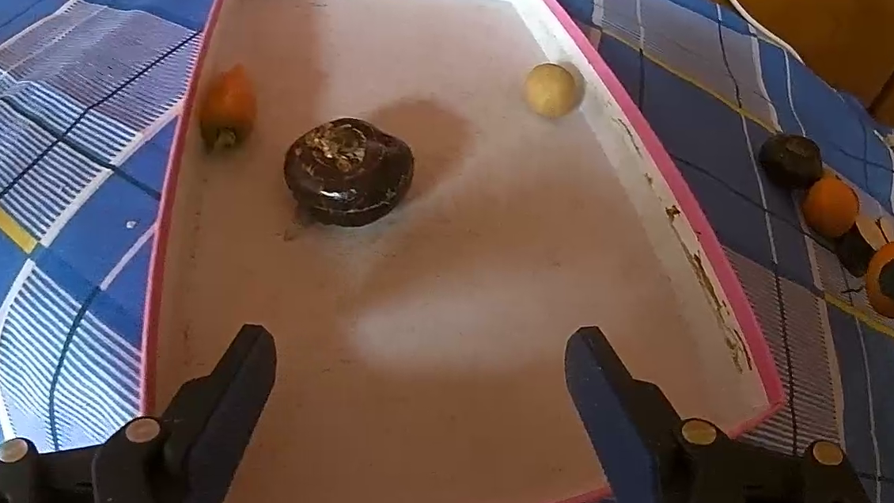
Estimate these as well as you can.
Measured in real life, the narrower of the dark fruit at column 345, row 172 and the pale round fruit at column 551, row 85 is the pale round fruit.
To reach the dark fruit at column 345, row 172, the pale round fruit at column 551, row 85 would have to move horizontally in the image, toward the left.
In terms of distance from the viewer, the pink-rimmed white tray at column 420, row 418 is, compared with the pale round fruit at column 551, row 85, closer.
The vertical direction in the picture that takes the dark fruit at column 345, row 172 to the pale round fruit at column 551, row 85 is up.
Given the location of the dark fruit at column 345, row 172, the move that brings the pink-rimmed white tray at column 420, row 418 there in camera terms is 2.4 cm to the left, 7.2 cm up and 2.5 cm forward.
